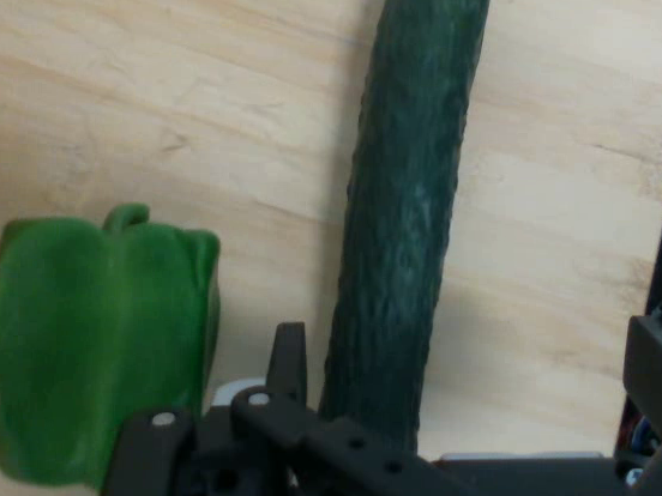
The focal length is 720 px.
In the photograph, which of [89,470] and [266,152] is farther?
[266,152]

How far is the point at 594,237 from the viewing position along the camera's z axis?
10.54 inches

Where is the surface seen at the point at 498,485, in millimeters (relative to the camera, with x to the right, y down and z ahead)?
(26, 37, 111)

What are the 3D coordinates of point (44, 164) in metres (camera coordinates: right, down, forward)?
(-0.098, -0.028, 0.252)

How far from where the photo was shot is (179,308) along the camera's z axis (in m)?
0.196

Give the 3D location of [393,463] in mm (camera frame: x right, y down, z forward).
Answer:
(9, 32, 108)

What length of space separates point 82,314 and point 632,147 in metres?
0.206

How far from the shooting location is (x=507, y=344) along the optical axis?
0.256 m

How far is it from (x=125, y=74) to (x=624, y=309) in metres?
0.198

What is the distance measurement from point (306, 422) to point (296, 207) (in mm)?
139

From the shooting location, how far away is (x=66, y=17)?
26.4 centimetres

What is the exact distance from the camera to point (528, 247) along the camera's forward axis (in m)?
0.264

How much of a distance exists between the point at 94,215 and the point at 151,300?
6.9 cm

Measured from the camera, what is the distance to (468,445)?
0.812 ft

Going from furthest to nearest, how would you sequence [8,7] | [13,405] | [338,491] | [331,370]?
[8,7] > [331,370] > [13,405] > [338,491]

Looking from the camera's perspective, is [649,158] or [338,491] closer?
[338,491]

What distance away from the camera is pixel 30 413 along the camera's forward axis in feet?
0.624

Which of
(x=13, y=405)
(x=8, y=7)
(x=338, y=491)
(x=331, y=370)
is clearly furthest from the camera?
(x=8, y=7)

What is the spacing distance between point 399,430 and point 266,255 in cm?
7.7

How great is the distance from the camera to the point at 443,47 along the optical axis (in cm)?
23.1

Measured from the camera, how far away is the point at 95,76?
10.24 inches

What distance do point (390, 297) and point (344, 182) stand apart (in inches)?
2.33

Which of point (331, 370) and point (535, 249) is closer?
point (331, 370)
